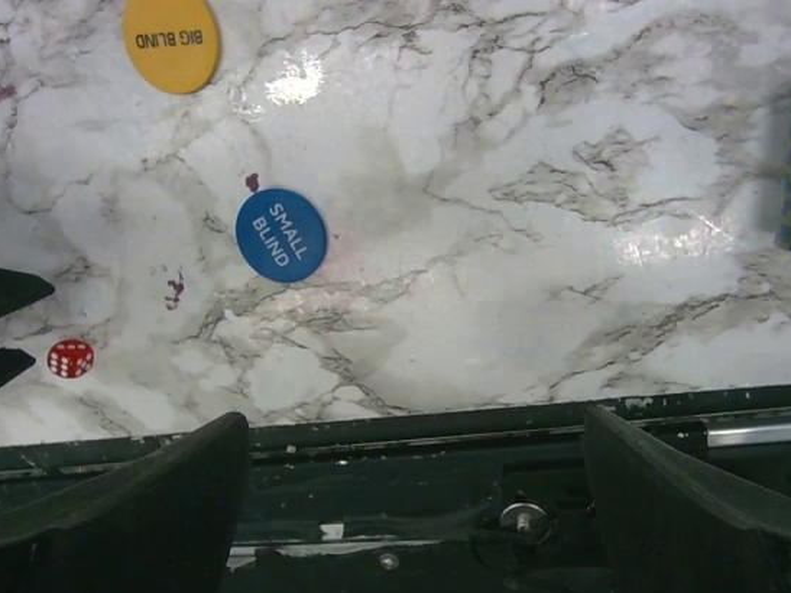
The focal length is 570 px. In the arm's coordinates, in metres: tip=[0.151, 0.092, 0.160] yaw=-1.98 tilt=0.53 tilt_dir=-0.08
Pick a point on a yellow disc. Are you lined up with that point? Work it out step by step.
Yellow disc: at (171, 35)
Where the gripper would land: (484, 282)
Error right in the image ≈ -0.147 m
Error up in the image ≈ 0.117 m
Image right, in the arm's axes = (cos(yaw), sin(yaw)) = (cos(-1.98), sin(-1.98)) = (-0.398, -0.917)
Image up, in the arm's axes = (-sin(yaw), cos(yaw)) = (0.917, -0.398)
Move = error right * image right + error up * image up = -0.147 * (-0.398, -0.917) + 0.117 * (0.917, -0.398) = (0.166, 0.088) m
Goal = tip + move = (0.151, 0.092) + (0.166, 0.088) = (0.317, 0.180) m
Distance to move = sqrt(0.166^2 + 0.088^2) = 0.188 m
Lined up (within 0.02 m)? 0.188 >= 0.02, so no
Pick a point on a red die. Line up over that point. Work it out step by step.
Red die: at (73, 355)
Where the gripper would land: (484, 282)
Error right in the image ≈ -0.246 m
Error up in the image ≈ -0.048 m
Image right, in the arm's axes = (cos(yaw), sin(yaw)) = (cos(-1.98), sin(-1.98)) = (-0.398, -0.917)
Image up, in the arm's axes = (-sin(yaw), cos(yaw)) = (0.917, -0.398)
Move = error right * image right + error up * image up = -0.246 * (-0.398, -0.917) + (-0.048) * (0.917, -0.398) = (0.054, 0.245) m
Goal = tip + move = (0.151, 0.092) + (0.054, 0.245) = (0.205, 0.337) m
Distance to move = sqrt(0.054^2 + 0.245^2) = 0.251 m
Already lined up (within 0.02 m)? 0.251 >= 0.02, so no
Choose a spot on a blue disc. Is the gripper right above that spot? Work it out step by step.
Blue disc: at (281, 230)
Where the gripper would land: (484, 282)
Error right in the image ≈ -0.104 m
Error up in the image ≈ 0.026 m
Image right, in the arm's axes = (cos(yaw), sin(yaw)) = (cos(-1.98), sin(-1.98)) = (-0.398, -0.917)
Image up, in the arm's axes = (-sin(yaw), cos(yaw)) = (0.917, -0.398)
Move = error right * image right + error up * image up = -0.104 * (-0.398, -0.917) + 0.026 * (0.917, -0.398) = (0.065, 0.085) m
Goal = tip + move = (0.151, 0.092) + (0.065, 0.085) = (0.216, 0.177) m
Distance to move = sqrt(0.065^2 + 0.085^2) = 0.107 m
Lined up (within 0.02 m)? 0.107 >= 0.02, so no
